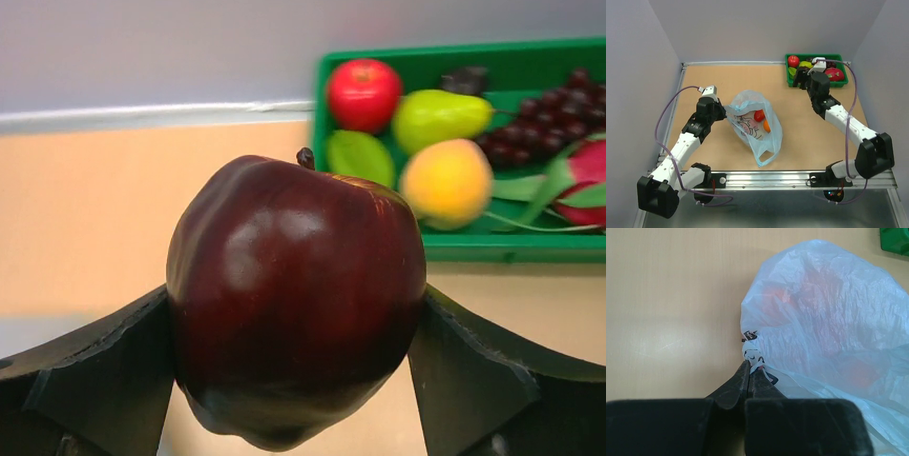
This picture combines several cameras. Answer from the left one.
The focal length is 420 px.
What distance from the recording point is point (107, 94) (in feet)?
1.787

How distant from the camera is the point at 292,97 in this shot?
0.530 meters

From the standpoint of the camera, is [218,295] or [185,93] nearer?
[218,295]

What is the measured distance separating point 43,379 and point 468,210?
34.2 centimetres

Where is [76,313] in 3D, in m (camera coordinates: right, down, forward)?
(-0.234, 0.088, 0.428)

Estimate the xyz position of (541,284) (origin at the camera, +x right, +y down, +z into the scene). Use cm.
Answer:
(21.6, 5.1, 37.0)

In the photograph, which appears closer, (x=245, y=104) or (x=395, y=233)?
(x=395, y=233)

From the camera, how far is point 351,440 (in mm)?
332

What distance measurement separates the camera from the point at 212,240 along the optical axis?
98 mm

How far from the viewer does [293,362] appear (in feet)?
0.320

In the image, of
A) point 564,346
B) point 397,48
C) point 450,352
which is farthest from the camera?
point 397,48

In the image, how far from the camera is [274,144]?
0.505 meters

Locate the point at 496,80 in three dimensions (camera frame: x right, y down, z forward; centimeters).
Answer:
(21.9, -16.6, 46.6)

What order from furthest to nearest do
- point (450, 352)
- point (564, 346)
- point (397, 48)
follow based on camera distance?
1. point (397, 48)
2. point (564, 346)
3. point (450, 352)

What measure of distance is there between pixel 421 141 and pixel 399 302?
13.06 inches

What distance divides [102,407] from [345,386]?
2.17 inches

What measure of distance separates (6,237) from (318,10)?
44.4 centimetres

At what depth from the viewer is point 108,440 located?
0.289 ft

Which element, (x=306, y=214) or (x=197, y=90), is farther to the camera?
(x=197, y=90)

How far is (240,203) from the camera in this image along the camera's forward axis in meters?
0.099

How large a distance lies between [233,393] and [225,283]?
0.031 meters

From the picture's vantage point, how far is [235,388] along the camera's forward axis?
10.3 cm

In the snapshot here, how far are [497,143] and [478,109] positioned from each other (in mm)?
42
